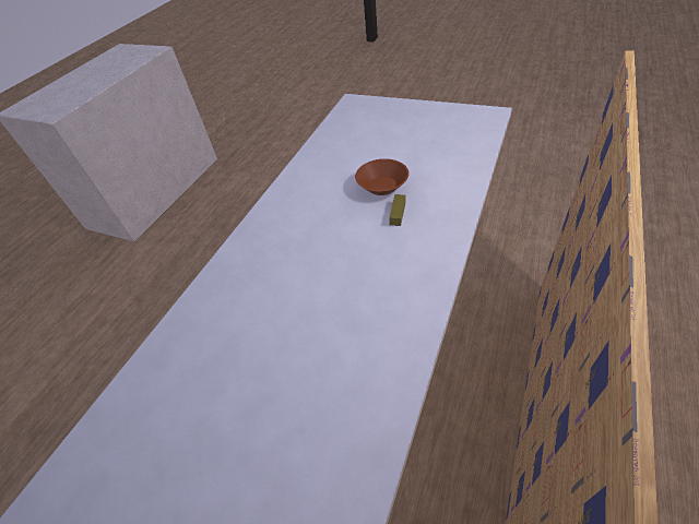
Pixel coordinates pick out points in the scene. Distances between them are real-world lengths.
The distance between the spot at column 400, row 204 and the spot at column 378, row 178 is 15 cm.
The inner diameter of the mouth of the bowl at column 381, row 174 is 13 cm.
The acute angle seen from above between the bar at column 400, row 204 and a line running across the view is 77 deg.
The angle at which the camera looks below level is 47 deg.
